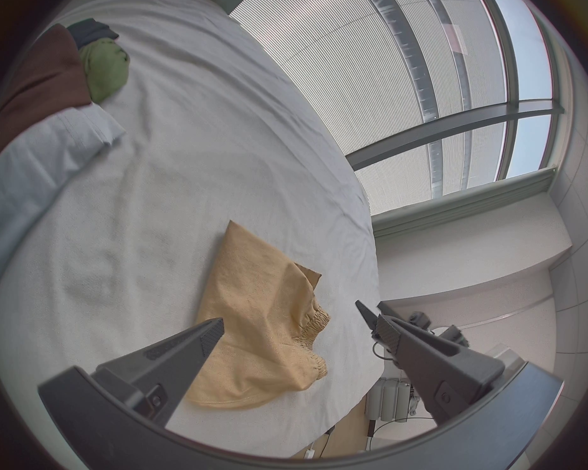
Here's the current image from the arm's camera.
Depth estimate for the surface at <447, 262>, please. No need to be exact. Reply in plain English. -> Approximately 1339 mm.
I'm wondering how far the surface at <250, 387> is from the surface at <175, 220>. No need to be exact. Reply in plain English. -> That's roughly 226 mm.
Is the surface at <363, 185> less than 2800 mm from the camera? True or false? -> true
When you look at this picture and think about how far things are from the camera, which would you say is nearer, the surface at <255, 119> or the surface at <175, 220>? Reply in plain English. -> Pretty sure it's the surface at <175, 220>.
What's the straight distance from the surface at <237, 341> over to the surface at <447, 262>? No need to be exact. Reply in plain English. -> The distance is about 2088 mm.
